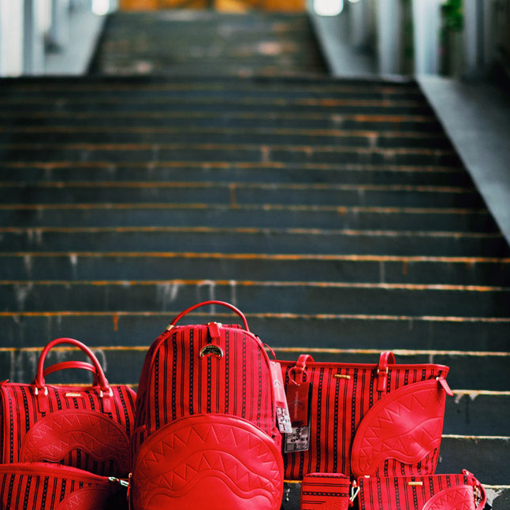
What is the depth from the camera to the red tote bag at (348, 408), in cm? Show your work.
Opposite edges: (287, 391), (451, 391)
Actual size across the line of sight: about 36.7 cm
Apparent size = 451 - 287 = 164 px
Focal length: about 1040 px
Depth = focal length * actual size / apparent size = 1040 * 36.7 / 164 = 232.7 cm
